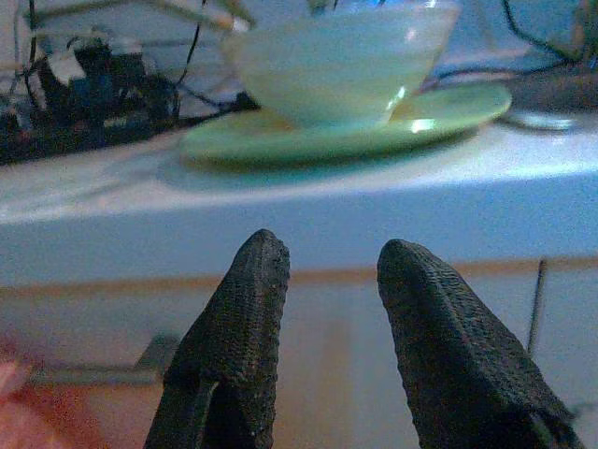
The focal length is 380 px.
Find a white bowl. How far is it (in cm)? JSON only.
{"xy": [341, 67], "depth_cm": 21.2}
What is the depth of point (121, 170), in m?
0.276
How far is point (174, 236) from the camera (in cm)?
17.6
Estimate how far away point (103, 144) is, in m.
0.448
